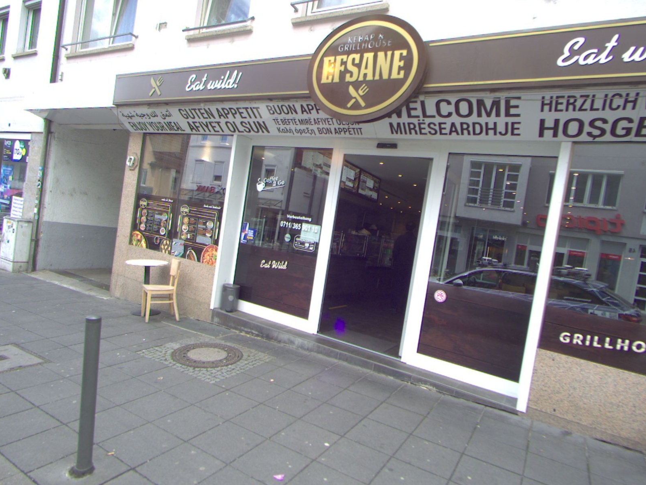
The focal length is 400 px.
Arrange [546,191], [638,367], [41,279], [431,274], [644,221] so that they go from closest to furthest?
[638,367], [431,274], [546,191], [41,279], [644,221]

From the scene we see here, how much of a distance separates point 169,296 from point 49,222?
4.44 metres

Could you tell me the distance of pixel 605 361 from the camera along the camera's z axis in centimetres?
339

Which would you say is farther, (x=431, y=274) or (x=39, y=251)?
(x=39, y=251)

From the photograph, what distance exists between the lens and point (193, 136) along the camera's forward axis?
21.1 feet

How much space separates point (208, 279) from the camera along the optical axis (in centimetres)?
582

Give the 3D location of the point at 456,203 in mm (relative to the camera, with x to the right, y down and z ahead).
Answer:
(1844, -520, 5538)

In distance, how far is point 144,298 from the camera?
5.74m

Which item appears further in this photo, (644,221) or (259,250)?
(644,221)

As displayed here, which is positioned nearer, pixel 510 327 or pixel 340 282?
pixel 510 327

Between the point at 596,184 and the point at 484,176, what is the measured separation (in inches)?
59.6

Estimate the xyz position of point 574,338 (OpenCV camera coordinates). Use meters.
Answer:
(2.24, 0.82, 3.52)

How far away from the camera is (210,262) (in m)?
5.85

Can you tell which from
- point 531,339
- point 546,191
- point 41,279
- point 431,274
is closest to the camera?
point 531,339

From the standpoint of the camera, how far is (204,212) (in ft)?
19.4

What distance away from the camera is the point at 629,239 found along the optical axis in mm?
11479

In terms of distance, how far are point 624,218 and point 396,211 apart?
7.40 metres

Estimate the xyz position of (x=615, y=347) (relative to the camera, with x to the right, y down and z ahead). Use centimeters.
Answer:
(250, 87, 339)

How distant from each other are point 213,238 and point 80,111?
374 centimetres

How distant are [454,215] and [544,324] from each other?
2237mm

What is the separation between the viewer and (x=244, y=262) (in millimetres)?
5938

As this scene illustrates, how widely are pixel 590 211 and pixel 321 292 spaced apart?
21.1 ft

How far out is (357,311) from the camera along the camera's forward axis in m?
7.17
